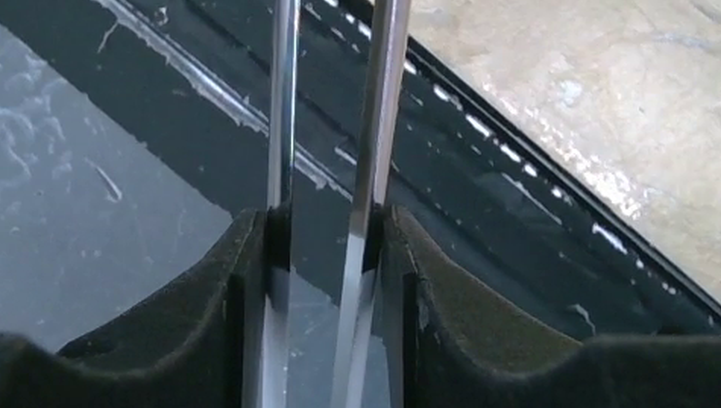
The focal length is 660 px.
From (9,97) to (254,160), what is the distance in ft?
0.41

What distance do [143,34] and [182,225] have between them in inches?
3.66

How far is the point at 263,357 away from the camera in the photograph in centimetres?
11.8

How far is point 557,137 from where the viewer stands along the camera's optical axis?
0.838 feet

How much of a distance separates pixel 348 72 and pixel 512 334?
0.637 feet

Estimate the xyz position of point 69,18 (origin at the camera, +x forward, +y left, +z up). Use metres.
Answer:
(0.274, 0.127, 0.081)

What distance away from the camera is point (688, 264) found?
0.27 metres

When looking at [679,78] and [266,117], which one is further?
[266,117]

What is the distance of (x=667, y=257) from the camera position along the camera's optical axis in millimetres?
268

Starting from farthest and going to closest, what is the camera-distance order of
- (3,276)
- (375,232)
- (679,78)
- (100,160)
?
(3,276) > (100,160) > (679,78) > (375,232)

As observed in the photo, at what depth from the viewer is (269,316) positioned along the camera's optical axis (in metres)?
0.13

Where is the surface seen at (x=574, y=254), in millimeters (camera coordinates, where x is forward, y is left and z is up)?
(274, -87, -20)

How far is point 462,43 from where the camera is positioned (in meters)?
0.25

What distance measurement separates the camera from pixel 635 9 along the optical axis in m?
0.23

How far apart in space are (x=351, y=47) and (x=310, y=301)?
0.12 meters

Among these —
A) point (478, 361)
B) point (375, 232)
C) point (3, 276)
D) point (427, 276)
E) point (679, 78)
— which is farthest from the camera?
point (3, 276)

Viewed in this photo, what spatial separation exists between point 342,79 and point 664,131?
0.12 meters

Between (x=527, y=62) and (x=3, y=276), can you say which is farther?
(x=3, y=276)

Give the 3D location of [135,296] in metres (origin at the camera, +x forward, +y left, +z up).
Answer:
(0.343, 0.118, -0.048)

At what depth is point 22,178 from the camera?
0.32 m

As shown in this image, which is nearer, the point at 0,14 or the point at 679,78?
the point at 679,78

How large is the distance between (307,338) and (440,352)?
0.26 metres

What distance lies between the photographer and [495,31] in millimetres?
242
